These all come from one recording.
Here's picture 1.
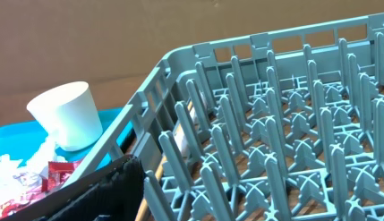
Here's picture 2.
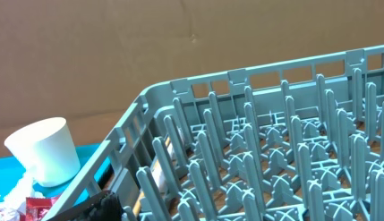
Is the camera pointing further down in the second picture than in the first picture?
no
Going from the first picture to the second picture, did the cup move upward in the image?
no
